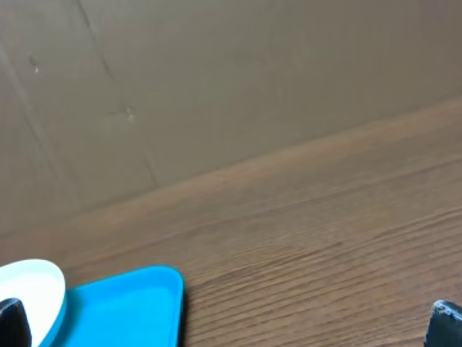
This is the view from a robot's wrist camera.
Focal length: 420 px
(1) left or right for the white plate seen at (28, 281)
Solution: left
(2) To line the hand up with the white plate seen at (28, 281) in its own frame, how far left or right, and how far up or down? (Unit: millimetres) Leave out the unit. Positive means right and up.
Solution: -223, -235
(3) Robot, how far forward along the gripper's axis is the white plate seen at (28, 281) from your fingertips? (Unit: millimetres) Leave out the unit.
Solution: 297
